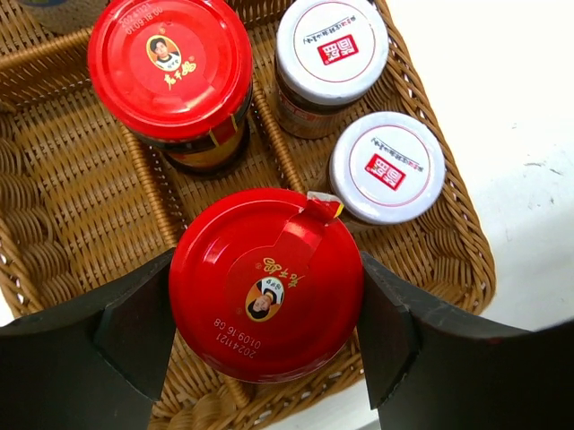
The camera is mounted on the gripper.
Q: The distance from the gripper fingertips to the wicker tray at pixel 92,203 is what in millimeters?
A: 181mm
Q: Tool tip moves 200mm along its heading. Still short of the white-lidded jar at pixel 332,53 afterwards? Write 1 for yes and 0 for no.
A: 0
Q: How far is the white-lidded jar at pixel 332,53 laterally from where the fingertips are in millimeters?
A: 32mm to the right
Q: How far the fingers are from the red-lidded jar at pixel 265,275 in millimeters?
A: 34mm
